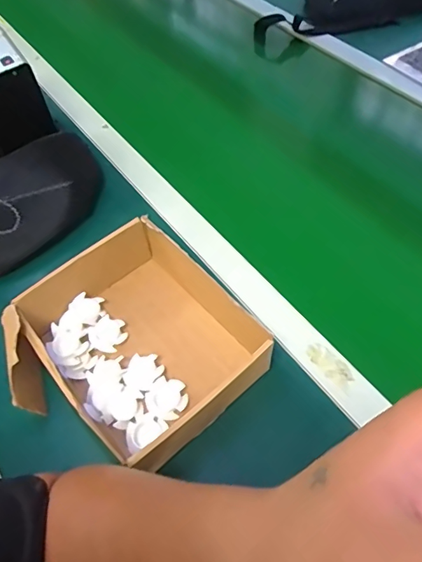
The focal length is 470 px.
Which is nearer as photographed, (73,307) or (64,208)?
(73,307)

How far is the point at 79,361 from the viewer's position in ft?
1.619

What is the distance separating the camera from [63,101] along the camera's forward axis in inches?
25.57

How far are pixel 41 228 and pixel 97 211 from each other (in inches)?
3.30

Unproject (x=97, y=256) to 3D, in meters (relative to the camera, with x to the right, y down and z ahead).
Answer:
(-0.126, -0.027, 0.514)

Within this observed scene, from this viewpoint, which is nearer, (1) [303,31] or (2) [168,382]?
(2) [168,382]

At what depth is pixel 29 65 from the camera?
1.882 feet

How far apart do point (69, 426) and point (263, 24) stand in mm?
752

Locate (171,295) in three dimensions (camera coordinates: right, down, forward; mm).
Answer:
(-47, 16, 553)

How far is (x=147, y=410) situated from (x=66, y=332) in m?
0.123

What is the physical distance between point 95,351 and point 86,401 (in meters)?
0.054

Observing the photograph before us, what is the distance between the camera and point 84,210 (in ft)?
2.027

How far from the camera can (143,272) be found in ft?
1.885

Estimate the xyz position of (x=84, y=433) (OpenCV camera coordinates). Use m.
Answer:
(-0.133, 0.158, 0.493)

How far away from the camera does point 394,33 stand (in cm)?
86.4

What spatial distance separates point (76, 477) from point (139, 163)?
1.858 ft

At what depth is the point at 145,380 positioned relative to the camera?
479mm

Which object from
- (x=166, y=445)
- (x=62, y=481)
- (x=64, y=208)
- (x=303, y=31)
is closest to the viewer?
(x=62, y=481)

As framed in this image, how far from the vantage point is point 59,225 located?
1.923 ft

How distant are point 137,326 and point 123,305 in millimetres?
37

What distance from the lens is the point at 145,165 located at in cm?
80.2

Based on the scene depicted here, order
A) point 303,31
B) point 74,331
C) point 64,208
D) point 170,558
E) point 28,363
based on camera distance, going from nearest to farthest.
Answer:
1. point 170,558
2. point 28,363
3. point 74,331
4. point 64,208
5. point 303,31

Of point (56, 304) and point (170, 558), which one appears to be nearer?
point (170, 558)
